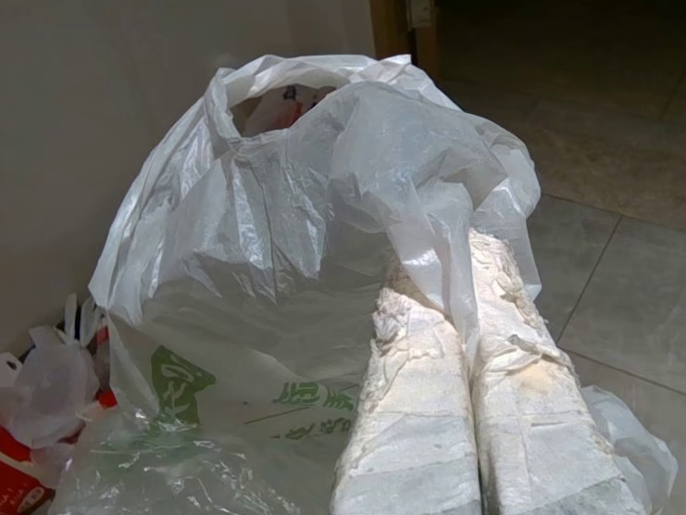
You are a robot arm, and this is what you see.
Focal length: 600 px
Find the real distance, not the image one, between the point at (x=617, y=46) and the point at (x=517, y=119). Use cm. Don't use digits. forty-nine centimetres
Identify the one closer to the camera: the point at (x=561, y=14) or the point at (x=351, y=5). the point at (x=351, y=5)
farther from camera: the point at (x=600, y=121) or the point at (x=617, y=46)? the point at (x=617, y=46)
Depth to the point at (x=189, y=56), please. Use cm. Don't use digits. one hundred eighteen centimetres
